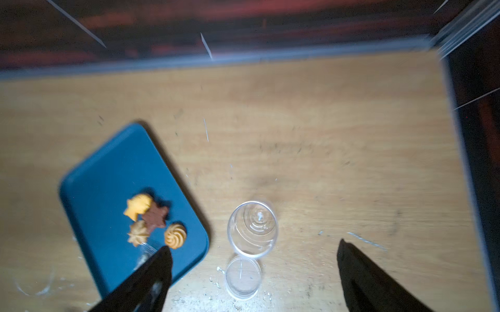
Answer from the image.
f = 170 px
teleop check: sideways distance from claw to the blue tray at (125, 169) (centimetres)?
left by 27.9 cm
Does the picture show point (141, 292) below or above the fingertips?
below
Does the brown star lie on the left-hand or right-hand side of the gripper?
left
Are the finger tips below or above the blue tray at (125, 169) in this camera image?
below
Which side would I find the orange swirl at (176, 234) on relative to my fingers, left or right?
left
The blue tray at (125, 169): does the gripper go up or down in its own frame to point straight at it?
down
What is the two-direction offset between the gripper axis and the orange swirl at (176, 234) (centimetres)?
left by 14.6 cm, then down by 18.4 cm
